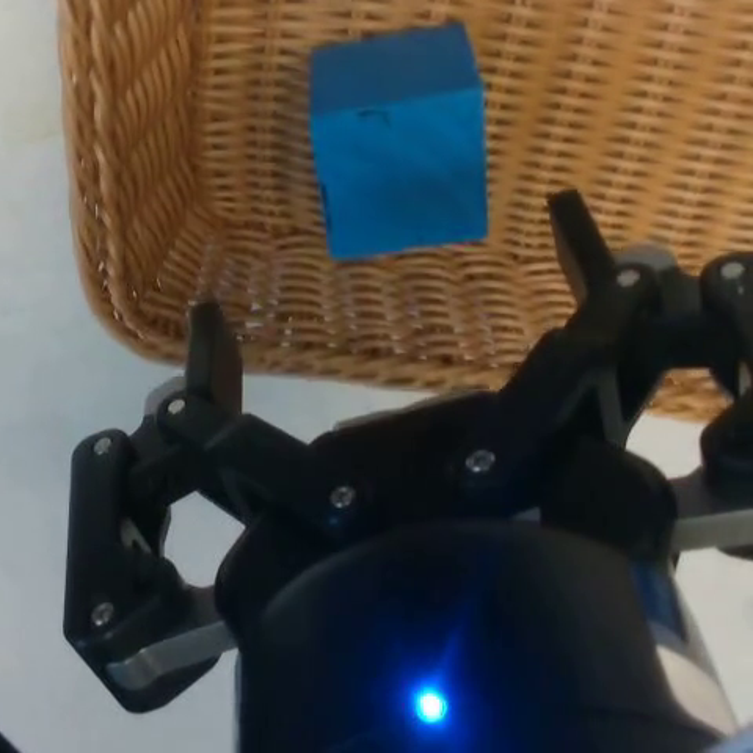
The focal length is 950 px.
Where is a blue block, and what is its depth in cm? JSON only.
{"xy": [399, 98], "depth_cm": 26.8}
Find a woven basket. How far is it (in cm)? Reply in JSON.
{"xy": [622, 98], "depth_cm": 31.5}
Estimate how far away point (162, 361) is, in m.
0.34
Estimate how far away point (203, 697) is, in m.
0.60
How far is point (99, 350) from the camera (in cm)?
42.2
